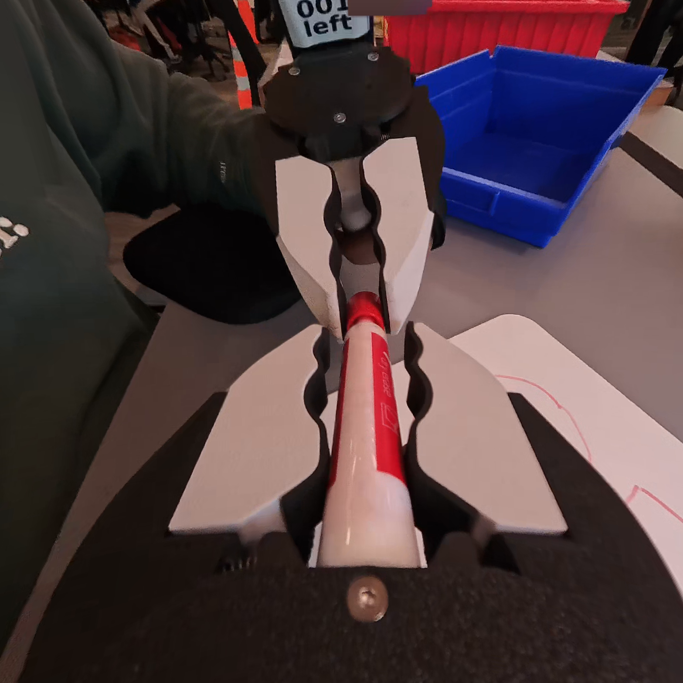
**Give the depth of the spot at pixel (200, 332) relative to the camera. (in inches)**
It's about 11.3 in away.

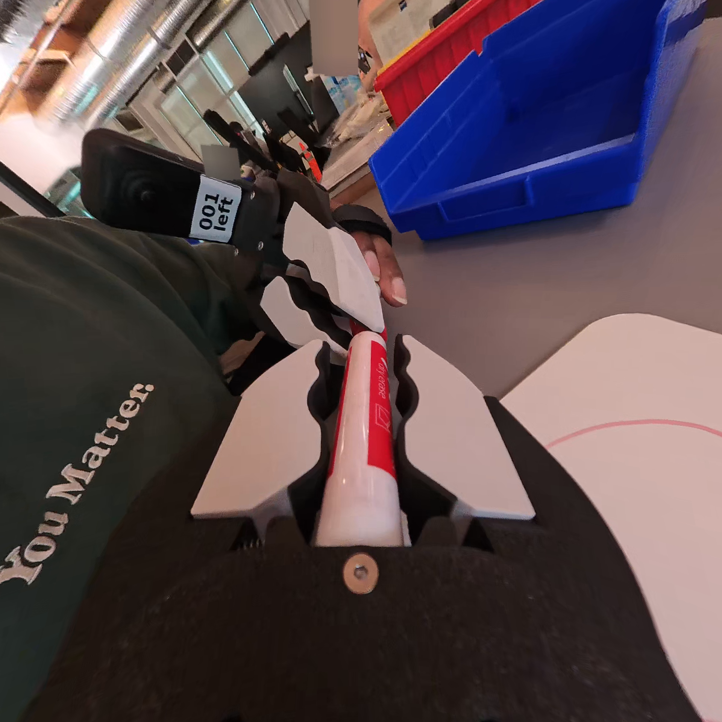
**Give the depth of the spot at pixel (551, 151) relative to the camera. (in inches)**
It's about 12.8 in away.

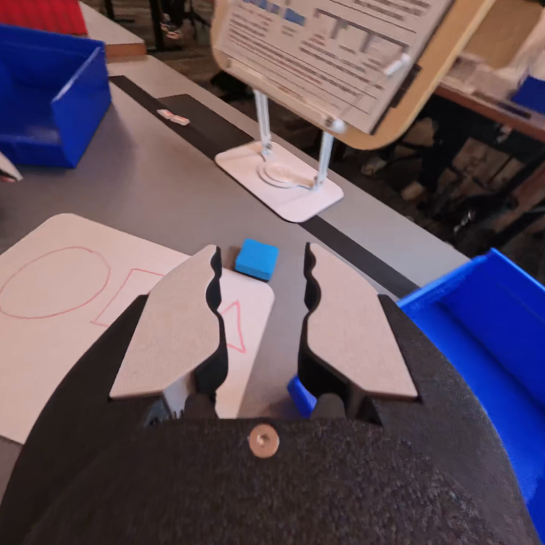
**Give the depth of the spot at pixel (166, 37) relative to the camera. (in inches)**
It's about 116.5 in away.

